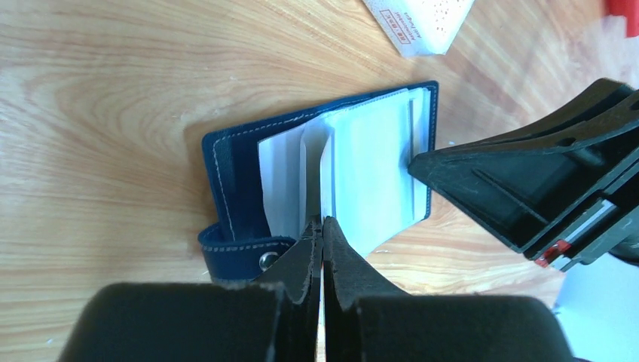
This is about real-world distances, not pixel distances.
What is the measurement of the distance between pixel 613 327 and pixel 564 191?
68.3 cm

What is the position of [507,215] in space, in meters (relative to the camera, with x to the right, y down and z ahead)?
(0.107, 0.018, 0.191)

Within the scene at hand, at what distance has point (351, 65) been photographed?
175 millimetres

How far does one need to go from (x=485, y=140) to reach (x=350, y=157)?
0.086 m

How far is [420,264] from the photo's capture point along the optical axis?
0.924 ft

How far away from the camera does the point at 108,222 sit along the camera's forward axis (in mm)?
124

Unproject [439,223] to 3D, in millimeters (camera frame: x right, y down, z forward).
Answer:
(99, 34, 282)

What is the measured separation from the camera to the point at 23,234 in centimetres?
11.0

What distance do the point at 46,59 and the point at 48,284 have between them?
0.079 m

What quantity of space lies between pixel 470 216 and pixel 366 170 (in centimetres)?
7.0

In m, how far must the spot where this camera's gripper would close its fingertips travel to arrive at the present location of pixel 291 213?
0.022

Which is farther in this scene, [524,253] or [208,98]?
[524,253]

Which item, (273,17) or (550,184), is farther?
(550,184)

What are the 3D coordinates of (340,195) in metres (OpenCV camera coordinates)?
(0.008, 0.006, 0.178)

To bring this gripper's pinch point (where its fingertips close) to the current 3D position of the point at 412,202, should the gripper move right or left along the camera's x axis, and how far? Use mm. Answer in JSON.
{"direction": "right", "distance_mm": 62}

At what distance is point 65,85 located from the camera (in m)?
0.106

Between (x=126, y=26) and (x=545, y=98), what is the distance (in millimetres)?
388

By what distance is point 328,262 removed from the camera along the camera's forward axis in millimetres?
91

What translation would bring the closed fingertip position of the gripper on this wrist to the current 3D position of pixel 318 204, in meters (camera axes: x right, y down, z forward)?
(-0.002, -0.008, 0.015)

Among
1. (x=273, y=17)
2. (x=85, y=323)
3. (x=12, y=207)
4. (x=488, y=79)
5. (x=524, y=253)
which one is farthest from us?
(x=488, y=79)

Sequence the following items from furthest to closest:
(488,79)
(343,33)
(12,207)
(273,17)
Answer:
1. (488,79)
2. (343,33)
3. (273,17)
4. (12,207)

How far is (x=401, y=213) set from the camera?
21.9 centimetres

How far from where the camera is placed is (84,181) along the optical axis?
0.116 m

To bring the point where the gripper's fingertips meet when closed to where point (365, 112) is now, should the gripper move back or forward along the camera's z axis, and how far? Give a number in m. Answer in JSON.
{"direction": "forward", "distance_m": 0.029}

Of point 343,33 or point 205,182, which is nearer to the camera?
point 205,182

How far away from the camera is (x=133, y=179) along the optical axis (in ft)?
0.413
